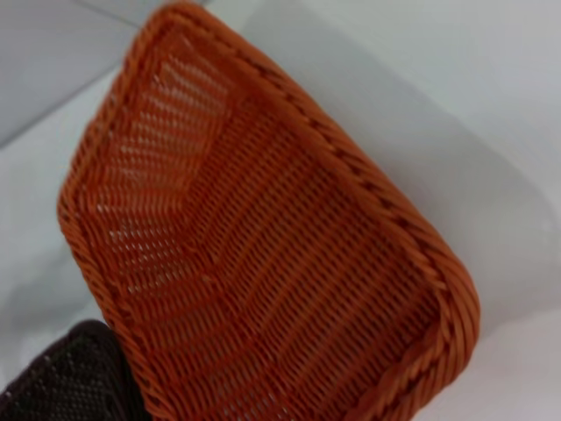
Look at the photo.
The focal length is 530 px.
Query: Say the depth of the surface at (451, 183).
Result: The surface at (451, 183) sits about 38.2 cm away.
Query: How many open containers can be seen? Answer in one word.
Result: One
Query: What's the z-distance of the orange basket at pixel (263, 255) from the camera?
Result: Close to 46.6 cm.
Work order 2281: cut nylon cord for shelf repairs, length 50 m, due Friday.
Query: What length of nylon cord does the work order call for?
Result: 50 m
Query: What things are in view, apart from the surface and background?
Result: an orange woven basket and a black textured gripper tip
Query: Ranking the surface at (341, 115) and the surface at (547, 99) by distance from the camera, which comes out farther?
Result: Looks like the surface at (341, 115).
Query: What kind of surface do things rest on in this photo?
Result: a plain white surface
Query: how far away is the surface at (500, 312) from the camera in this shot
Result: Depth: 36.0 cm.
